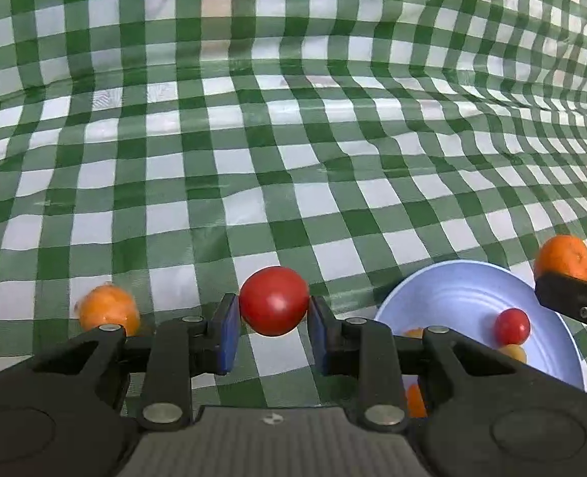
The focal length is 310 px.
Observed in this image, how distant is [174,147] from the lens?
0.283 m

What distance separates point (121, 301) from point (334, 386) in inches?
5.23

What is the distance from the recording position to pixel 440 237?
0.879ft

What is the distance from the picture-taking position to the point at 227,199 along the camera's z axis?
261 millimetres

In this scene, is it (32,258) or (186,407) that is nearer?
(186,407)

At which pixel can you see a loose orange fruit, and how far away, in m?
(109, 310), 0.177 m

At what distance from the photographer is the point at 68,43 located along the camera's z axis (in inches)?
10.52

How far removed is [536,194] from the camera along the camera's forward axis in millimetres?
319

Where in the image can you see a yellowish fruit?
(513, 353)

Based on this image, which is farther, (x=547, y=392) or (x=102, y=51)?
(x=102, y=51)

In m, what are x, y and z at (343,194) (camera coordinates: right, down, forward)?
(0.040, -0.035, 0.280)

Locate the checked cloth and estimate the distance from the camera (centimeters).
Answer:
(286, 158), 29.4 centimeters

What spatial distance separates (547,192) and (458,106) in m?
0.147

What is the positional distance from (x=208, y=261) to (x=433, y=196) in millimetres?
194

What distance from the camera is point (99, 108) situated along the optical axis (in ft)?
0.960

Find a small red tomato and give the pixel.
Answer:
(512, 326)

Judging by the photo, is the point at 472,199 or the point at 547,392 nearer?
the point at 547,392

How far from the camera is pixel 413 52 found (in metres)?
0.383

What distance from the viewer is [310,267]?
240 mm

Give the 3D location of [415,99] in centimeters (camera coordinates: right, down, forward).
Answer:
(13.9, -15.4, 36.4)

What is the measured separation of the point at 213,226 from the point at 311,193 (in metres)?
0.081
